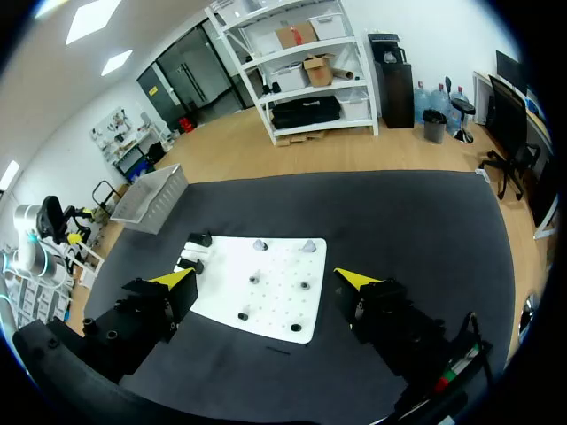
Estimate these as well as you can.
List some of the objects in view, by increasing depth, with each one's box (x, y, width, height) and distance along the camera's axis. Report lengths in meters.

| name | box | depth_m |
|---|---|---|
| white pegboard | [181, 236, 146, 108] | 0.253 |
| black plastic part | [177, 258, 27, 16] | 0.322 |
| black plastic part | [187, 231, 25, 17] | 0.342 |
| white plastic basket | [111, 164, 77, 71] | 0.656 |
| cardboard box | [303, 54, 31, 33] | 1.249 |
| white metal shelf | [259, 77, 108, 27] | 1.313 |
| white storage bin | [271, 62, 38, 30] | 1.401 |
| white storage bin | [335, 89, 35, 32] | 1.441 |
| white metal shelf | [274, 117, 99, 19] | 1.640 |
| black bag | [272, 96, 68, 33] | 1.769 |

